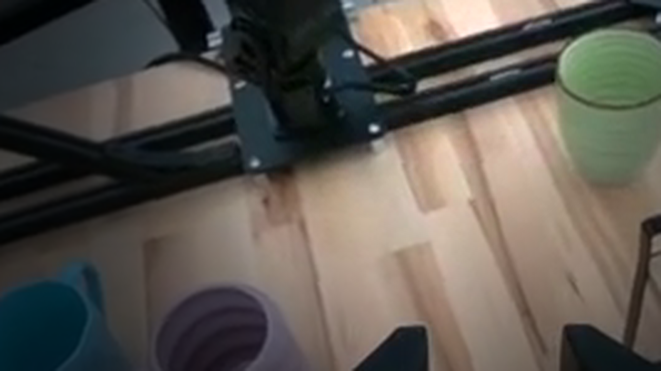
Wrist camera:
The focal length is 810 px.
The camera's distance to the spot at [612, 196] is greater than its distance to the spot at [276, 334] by 0.137 metres.
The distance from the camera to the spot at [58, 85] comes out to 2.122 metres.
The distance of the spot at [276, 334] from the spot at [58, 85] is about 1.788 metres.
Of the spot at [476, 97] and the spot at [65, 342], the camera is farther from the spot at [476, 97].
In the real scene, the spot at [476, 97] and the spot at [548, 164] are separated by 0.099 metres, point to point.
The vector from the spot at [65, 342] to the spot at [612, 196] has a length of 0.427 metres.
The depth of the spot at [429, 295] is 0.605 metres.
